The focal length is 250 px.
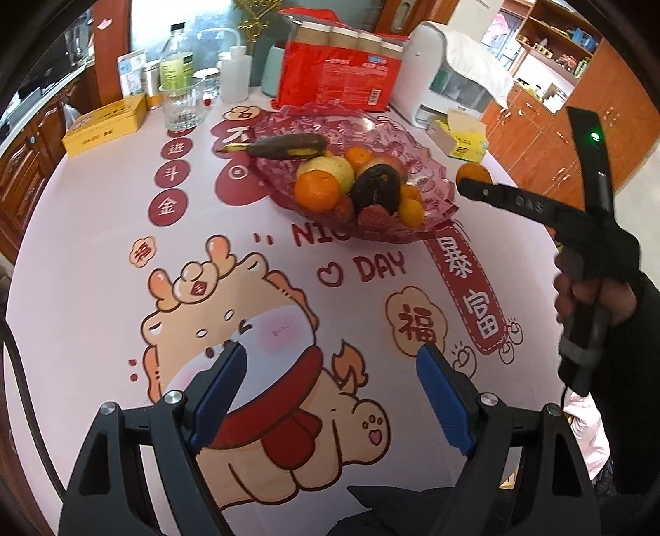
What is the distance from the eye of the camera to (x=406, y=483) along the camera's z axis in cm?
18.4

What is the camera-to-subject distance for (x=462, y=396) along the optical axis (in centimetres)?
7.5

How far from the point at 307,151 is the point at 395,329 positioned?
21.0cm

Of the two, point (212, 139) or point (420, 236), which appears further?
point (212, 139)

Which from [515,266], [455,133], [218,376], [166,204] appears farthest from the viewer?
[455,133]

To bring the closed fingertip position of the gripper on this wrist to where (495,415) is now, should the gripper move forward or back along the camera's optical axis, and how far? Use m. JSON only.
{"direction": "back", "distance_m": 0.068}

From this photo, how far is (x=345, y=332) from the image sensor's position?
9.73 inches

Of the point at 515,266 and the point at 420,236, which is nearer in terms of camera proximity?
the point at 420,236

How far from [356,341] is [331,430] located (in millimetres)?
91

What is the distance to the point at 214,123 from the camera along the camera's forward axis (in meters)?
0.360

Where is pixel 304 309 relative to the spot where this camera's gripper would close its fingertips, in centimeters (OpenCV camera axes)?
(-2.3, -0.6, 11.7)

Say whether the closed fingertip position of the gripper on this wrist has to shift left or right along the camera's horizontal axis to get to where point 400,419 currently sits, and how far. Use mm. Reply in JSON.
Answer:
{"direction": "right", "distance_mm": 71}

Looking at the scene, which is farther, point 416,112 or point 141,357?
point 416,112

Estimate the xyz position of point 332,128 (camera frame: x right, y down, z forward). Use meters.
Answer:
(0.007, -0.240, 0.352)

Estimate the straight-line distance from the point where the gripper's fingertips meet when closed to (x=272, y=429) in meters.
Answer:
0.120

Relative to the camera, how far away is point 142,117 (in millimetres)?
324

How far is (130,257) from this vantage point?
0.723ft

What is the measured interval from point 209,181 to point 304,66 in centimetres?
28.2

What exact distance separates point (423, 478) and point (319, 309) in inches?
8.46

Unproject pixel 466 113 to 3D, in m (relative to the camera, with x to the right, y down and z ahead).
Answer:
(0.354, -0.425, 0.474)

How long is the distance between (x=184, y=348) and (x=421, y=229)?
0.262 metres

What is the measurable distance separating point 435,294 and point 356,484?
236mm

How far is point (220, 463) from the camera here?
16.1cm

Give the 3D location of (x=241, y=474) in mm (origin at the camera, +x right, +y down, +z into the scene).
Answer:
(-74, 167, 161)

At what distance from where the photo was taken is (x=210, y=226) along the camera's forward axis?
0.866ft

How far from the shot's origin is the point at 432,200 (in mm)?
307

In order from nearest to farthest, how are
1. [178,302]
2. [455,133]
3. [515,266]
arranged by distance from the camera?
[178,302], [515,266], [455,133]
